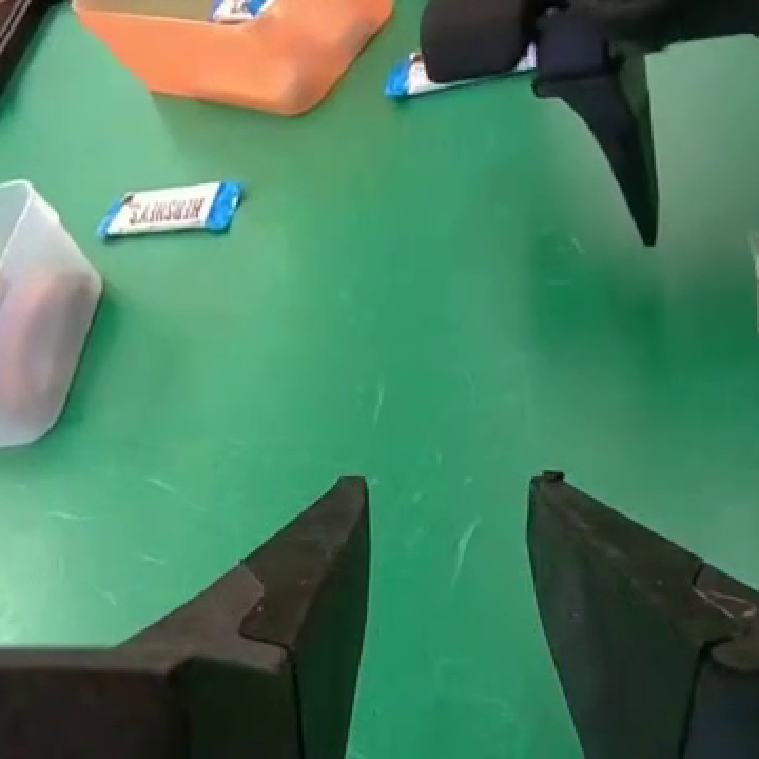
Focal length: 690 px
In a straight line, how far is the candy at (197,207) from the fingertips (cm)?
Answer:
32.0 cm
